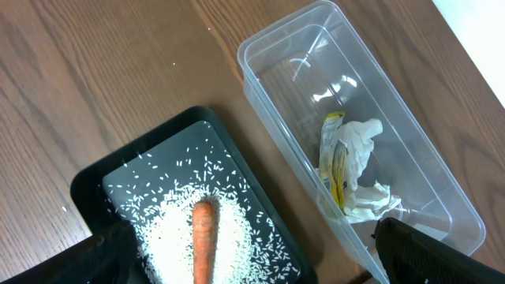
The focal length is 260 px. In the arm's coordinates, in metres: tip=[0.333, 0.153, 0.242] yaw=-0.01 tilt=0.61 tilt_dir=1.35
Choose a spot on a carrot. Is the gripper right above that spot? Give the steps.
Carrot: at (203, 220)
Spot straight below the gripper: (225, 193)
Gap right in the picture ≈ -0.026 m
Gap up in the picture ≈ -0.031 m
Picture right, in the arm's axes = (cos(yaw), sin(yaw)) = (cos(-0.01), sin(-0.01)) = (1.000, -0.010)
Picture up, in the arm's axes = (-sin(yaw), cos(yaw)) = (0.010, 1.000)
Move = gap right · picture right + gap up · picture up = -0.026 · (1.000, -0.010) + (-0.031) · (0.010, 1.000) = (-0.026, -0.031) m
Goal = tip + move = (0.333, 0.153) + (-0.026, -0.031) = (0.307, 0.122) m
Length of the move = √((-0.026)² + (-0.031)²) = 0.040 m
Lined up (within 0.02 m)? 0.040 ≥ 0.02, so no
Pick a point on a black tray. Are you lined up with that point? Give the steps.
Black tray: at (90, 193)
Spot straight below the gripper: (225, 193)
Gap right in the picture ≈ -0.166 m
Gap up in the picture ≈ -0.001 m
Picture right, in the arm's axes = (cos(yaw), sin(yaw)) = (cos(-0.01), sin(-0.01)) = (1.000, -0.010)
Picture up, in the arm's axes = (-sin(yaw), cos(yaw)) = (0.010, 1.000)
Move = gap right · picture right + gap up · picture up = -0.166 · (1.000, -0.010) + (-0.001) · (0.010, 1.000) = (-0.166, 0.001) m
Goal = tip + move = (0.333, 0.153) + (-0.166, 0.001) = (0.167, 0.154) m
Length of the move = √((-0.166)² + 0.001²) = 0.166 m
Lined up (within 0.02 m)? 0.166 ≥ 0.02, so no
